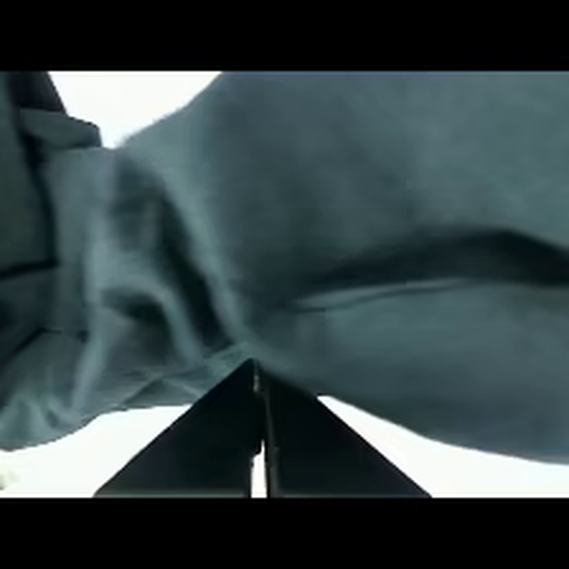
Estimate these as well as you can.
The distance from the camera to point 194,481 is 10.0 centimetres.
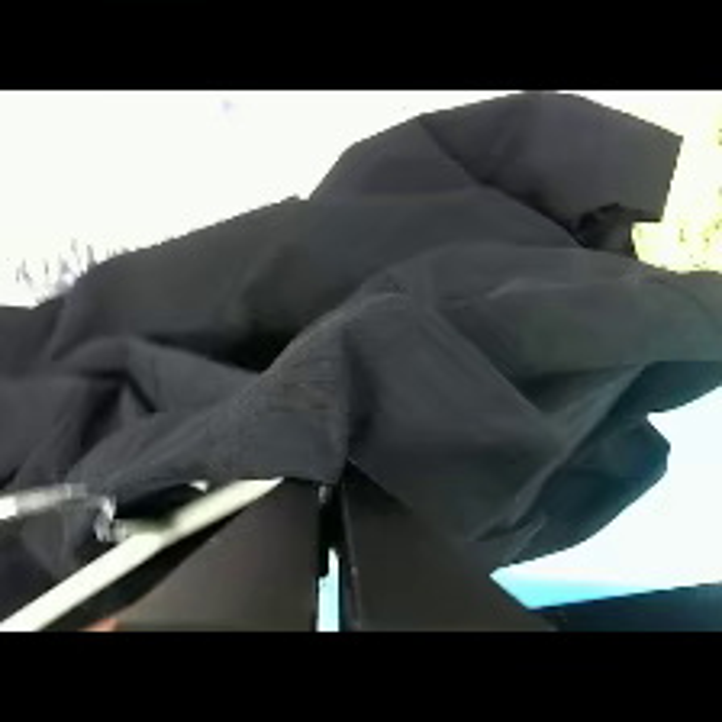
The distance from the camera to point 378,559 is 11.6 centimetres.
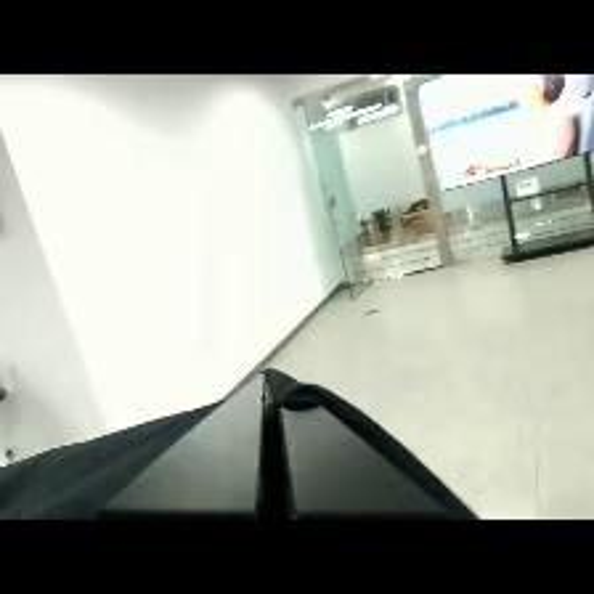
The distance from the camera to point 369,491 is 10.2 centimetres.
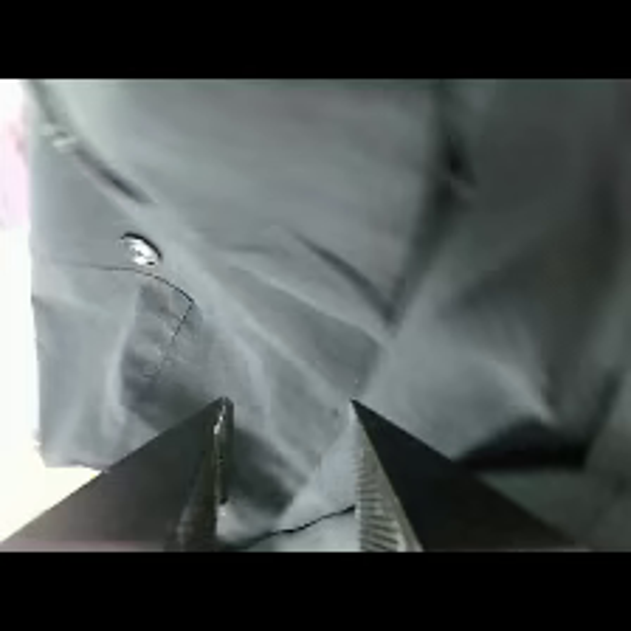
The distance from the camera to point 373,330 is 19.4 centimetres.
